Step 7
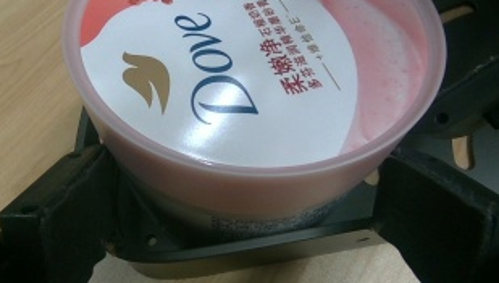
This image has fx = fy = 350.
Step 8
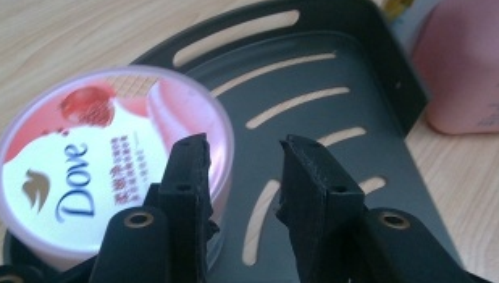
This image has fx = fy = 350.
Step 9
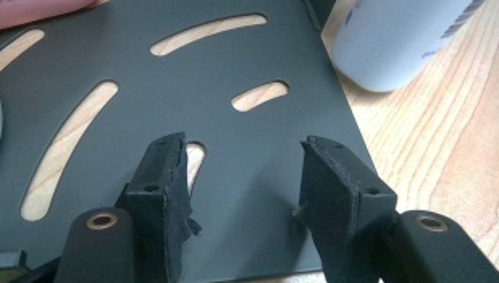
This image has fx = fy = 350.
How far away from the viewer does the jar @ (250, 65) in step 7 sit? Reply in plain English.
It's 7.4 cm away.
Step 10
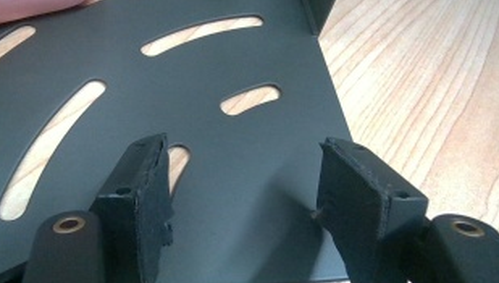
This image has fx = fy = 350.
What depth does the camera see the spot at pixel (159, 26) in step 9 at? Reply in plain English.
The depth is 14.7 cm.
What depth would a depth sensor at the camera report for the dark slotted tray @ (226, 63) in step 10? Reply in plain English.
About 14.1 cm from the camera.
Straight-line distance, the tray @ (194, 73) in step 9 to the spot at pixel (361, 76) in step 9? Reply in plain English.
About 6.4 cm.
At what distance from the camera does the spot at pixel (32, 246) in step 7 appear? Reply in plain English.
The spot at pixel (32, 246) in step 7 sits about 5.9 cm away.
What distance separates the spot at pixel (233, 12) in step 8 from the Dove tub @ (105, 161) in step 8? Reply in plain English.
approx 17.0 cm
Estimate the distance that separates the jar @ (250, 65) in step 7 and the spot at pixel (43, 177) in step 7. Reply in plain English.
approx 5.1 cm
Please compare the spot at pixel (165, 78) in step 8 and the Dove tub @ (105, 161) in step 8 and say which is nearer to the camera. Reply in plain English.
The Dove tub @ (105, 161) in step 8, I think.
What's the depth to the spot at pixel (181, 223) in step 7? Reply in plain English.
Estimated at 9.1 cm.
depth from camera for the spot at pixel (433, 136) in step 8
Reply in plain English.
25.0 cm from the camera.
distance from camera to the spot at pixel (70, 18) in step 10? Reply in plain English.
13.8 cm from the camera.
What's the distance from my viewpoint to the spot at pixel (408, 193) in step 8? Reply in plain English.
About 21.8 cm.
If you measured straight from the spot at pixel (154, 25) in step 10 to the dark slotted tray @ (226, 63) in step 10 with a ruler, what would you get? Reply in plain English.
Just about 3.6 cm.
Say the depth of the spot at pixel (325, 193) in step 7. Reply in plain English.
Roughly 7.4 cm.
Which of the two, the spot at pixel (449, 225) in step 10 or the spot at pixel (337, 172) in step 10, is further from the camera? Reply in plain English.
My answer is the spot at pixel (337, 172) in step 10.
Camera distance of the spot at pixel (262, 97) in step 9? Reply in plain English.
Its depth is about 13.8 cm.
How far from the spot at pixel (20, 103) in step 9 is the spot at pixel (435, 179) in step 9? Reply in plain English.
Straight line: 15.0 cm.
